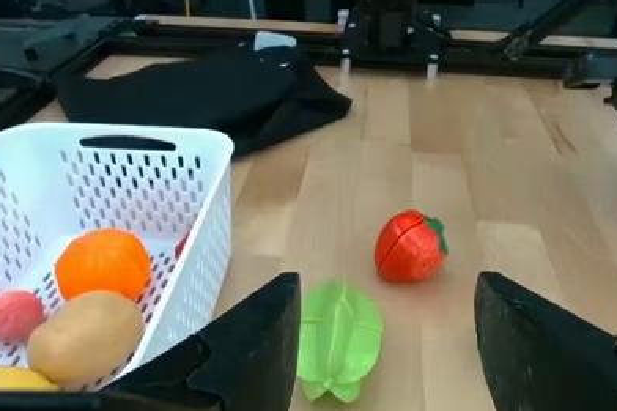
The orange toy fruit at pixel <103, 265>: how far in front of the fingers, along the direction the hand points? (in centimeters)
16.3

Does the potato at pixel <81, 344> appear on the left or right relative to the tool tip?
left

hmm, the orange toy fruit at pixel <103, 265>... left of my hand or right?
left

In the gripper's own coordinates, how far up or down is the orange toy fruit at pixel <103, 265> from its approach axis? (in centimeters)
7.3 down

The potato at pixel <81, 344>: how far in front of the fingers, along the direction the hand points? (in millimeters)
107

